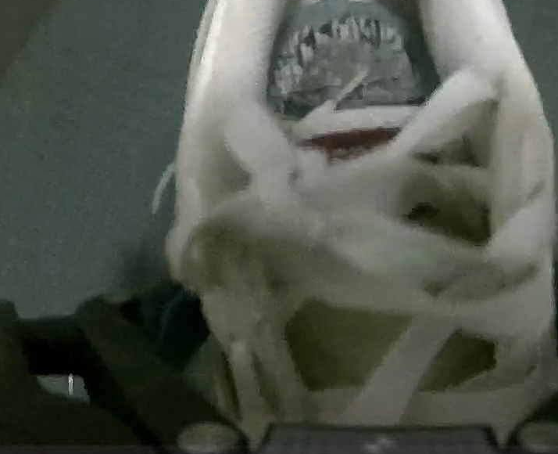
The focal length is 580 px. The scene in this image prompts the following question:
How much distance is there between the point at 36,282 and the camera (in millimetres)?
188

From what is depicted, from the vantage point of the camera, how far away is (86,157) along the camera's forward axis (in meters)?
0.20

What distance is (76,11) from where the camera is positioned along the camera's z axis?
215mm

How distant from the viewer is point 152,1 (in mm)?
211

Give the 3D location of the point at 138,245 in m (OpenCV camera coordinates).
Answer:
(-0.046, 0.007, 0.187)

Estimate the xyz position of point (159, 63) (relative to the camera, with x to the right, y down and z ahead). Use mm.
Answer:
(-45, -58, 203)

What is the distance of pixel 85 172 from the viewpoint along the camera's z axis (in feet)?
0.64

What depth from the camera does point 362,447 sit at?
6.8cm

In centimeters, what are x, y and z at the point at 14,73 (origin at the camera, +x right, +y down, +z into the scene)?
(-10.9, -5.6, 21.1)

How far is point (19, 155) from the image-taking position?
201 millimetres

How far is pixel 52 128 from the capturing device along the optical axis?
7.96 inches

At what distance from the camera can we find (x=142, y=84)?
20.2 centimetres
